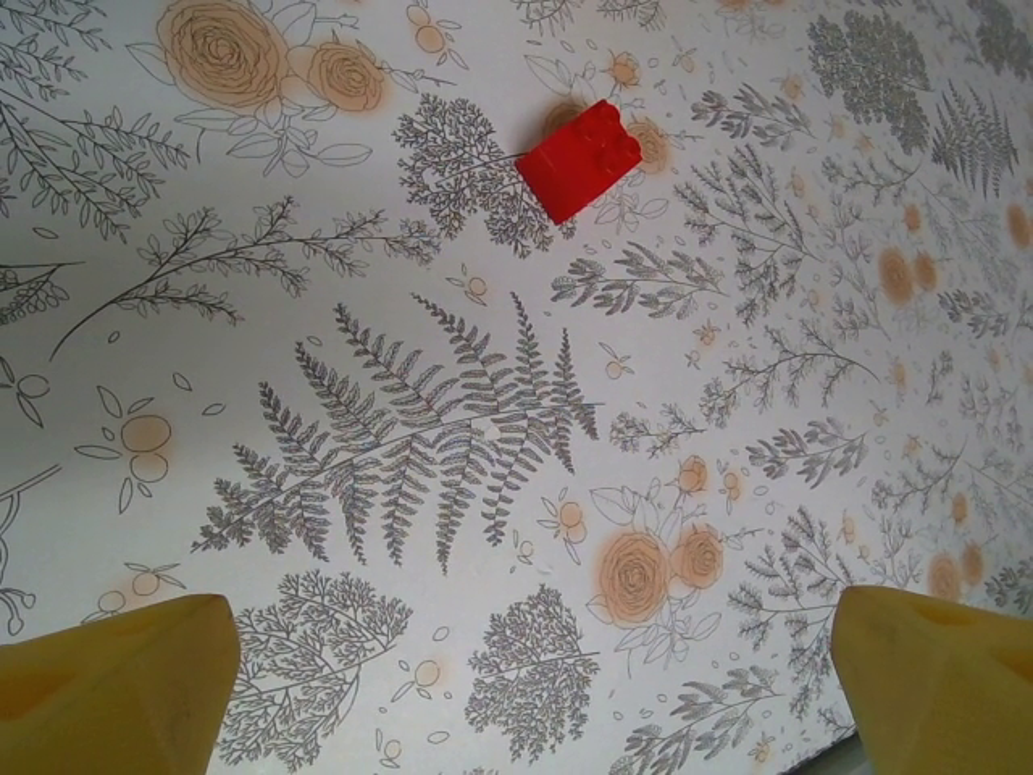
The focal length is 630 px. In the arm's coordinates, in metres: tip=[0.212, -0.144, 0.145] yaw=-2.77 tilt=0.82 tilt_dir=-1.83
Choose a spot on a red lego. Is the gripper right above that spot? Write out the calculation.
Red lego: pixel (589, 154)
Spot straight below the gripper: (316, 558)
Error right in the image: about 0.099 m
Error up in the image: about 0.159 m
Image right, in the arm's axes = (cos(yaw), sin(yaw)) = (cos(-2.77), sin(-2.77)) = (-0.932, -0.363)
Image up, in the arm's axes = (-sin(yaw), cos(yaw)) = (0.363, -0.932)
Move = error right * image right + error up * image up = 0.099 * (-0.932, -0.363) + 0.159 * (0.363, -0.932) = (-0.035, -0.184) m
New position = tip + move = (0.212, -0.144) + (-0.035, -0.184) = (0.177, -0.328) m
Length of the move = sqrt((-0.035)^2 + (-0.184)^2) = 0.187 m
Lined up (within 0.02 m)? 0.187 >= 0.02, so no
